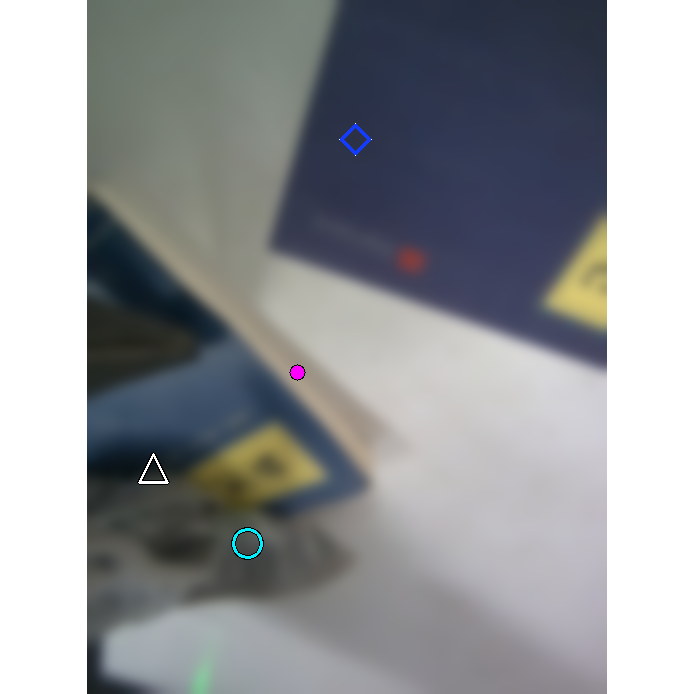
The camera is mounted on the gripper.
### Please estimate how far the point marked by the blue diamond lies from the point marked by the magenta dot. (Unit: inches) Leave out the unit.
2.8

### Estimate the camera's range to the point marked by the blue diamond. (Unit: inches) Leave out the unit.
2.7

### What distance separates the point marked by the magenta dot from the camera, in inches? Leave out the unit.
4.1

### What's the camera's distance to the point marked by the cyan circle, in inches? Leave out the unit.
4.8

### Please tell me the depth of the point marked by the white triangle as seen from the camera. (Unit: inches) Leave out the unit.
4.7

